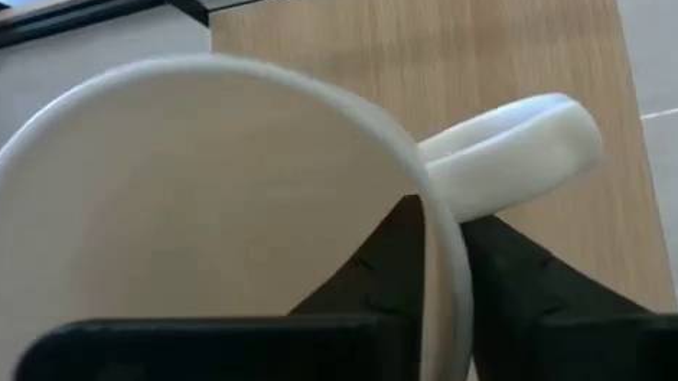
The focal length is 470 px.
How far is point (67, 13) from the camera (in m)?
0.440
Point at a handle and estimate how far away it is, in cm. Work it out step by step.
Pixel: (509, 153)
Edges: (438, 185), (594, 120)
Size in pixels = √((594 - 438)² + (185 - 120)²) = 169 px
Real size ≈ 3.3 cm
Distance = focal length · real size / size in pixels = 470 · 3.3 / 169 = 9.2 cm
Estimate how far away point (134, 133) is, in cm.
10.9
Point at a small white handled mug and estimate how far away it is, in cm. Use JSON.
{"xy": [182, 195], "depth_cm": 11.9}
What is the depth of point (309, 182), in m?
0.119
